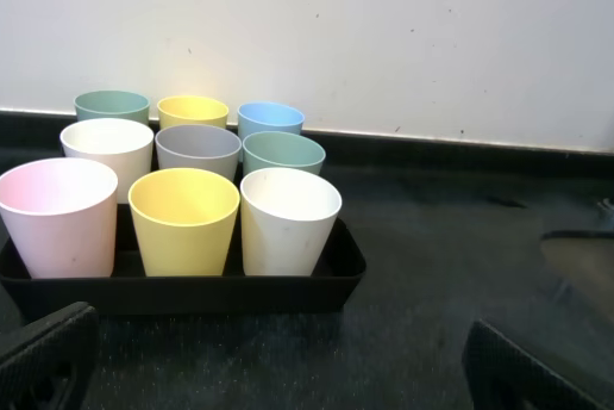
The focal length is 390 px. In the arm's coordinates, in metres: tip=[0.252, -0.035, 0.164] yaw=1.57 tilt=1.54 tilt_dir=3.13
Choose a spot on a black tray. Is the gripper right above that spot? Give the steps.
Black tray: pixel (123, 293)
Where the gripper would land: below the picture
Offset right in the picture ≈ -0.089 m
Offset up in the picture ≈ 0.129 m
Picture right, in the arm's axes = (cos(yaw), sin(yaw)) = (cos(1.57), sin(1.57)) = (0.001, 1.000)
Picture up, in the arm's axes = (-sin(yaw), cos(yaw)) = (-1.000, 0.001)
Move = offset right * picture right + offset up * picture up = -0.089 * (0.001, 1.000) + 0.129 * (-1.000, 0.001) = (-0.129, -0.089) m
New position = tip + move = (0.252, -0.035) + (-0.129, -0.089) = (0.123, -0.124) m
Length of the move = sqrt((-0.129)^2 + (-0.089)^2) = 0.157 m
Lined up (within 0.02 m)? 0.157 >= 0.02, so no
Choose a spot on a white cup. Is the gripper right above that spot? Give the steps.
White cup: pixel (289, 198)
Where the gripper would land: below the picture
Offset right in the picture ≈ 0.017 m
Offset up in the picture ≈ 0.213 m
Picture right, in the arm's axes = (cos(yaw), sin(yaw)) = (cos(1.57), sin(1.57)) = (0.001, 1.000)
Picture up, in the arm's axes = (-sin(yaw), cos(yaw)) = (-1.000, 0.001)
Move = offset right * picture right + offset up * picture up = 0.017 * (0.001, 1.000) + 0.213 * (-1.000, 0.001) = (-0.213, 0.017) m
New position = tip + move = (0.252, -0.035) + (-0.213, 0.017) = (0.039, -0.018) m
Length of the move = sqrt((-0.213)^2 + 0.017^2) = 0.214 m
Lined up (within 0.02 m)? 0.214 >= 0.02, so no
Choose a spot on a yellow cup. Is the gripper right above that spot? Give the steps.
Yellow cup: pixel (183, 198)
Where the gripper would land: below the picture
Offset right in the picture ≈ -0.065 m
Offset up in the picture ≈ 0.196 m
Picture right, in the arm's axes = (cos(yaw), sin(yaw)) = (cos(1.57), sin(1.57)) = (0.001, 1.000)
Picture up, in the arm's axes = (-sin(yaw), cos(yaw)) = (-1.000, 0.001)
Move = offset right * picture right + offset up * picture up = -0.065 * (0.001, 1.000) + 0.196 * (-1.000, 0.001) = (-0.196, -0.065) m
New position = tip + move = (0.252, -0.035) + (-0.196, -0.065) = (0.056, -0.100) m
Length of the move = sqrt((-0.196)^2 + (-0.065)^2) = 0.206 m
Lined up (within 0.02 m)? 0.206 >= 0.02, so no
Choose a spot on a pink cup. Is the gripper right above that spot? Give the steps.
Pink cup: pixel (54, 194)
Where the gripper would land: below the picture
Offset right in the picture ≈ -0.153 m
Offset up in the picture ≈ 0.171 m
Picture right, in the arm's axes = (cos(yaw), sin(yaw)) = (cos(1.57), sin(1.57)) = (0.001, 1.000)
Picture up, in the arm's axes = (-sin(yaw), cos(yaw)) = (-1.000, 0.001)
Move = offset right * picture right + offset up * picture up = -0.153 * (0.001, 1.000) + 0.171 * (-1.000, 0.001) = (-0.171, -0.153) m
New position = tip + move = (0.252, -0.035) + (-0.171, -0.153) = (0.081, -0.188) m
Length of the move = sqrt((-0.171)^2 + (-0.153)^2) = 0.229 m
Lined up (within 0.02 m)? 0.229 >= 0.02, so no
